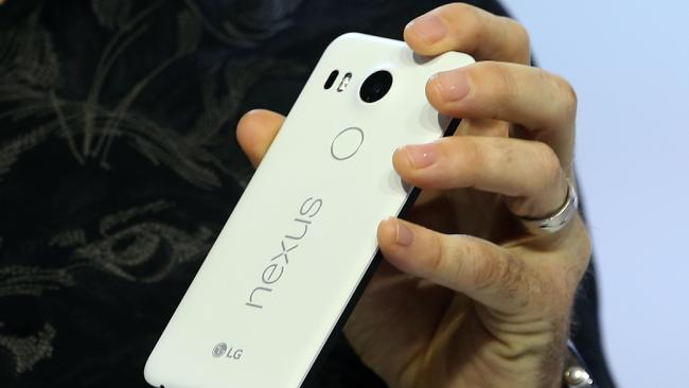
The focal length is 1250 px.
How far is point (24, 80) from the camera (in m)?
0.58
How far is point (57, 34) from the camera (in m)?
0.59
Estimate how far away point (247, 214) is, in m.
0.45
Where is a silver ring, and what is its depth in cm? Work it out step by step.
Position in the image: (555, 216)
Edge pixels: (529, 232), (578, 199)
Span in the image = √((578 − 529)² + (232 − 199)²) = 59 px
Physical span ≈ 2.1 cm
Distance = focal length × physical span ÷ span in the image = 1250 × 2.1 ÷ 59 = 44.5 cm
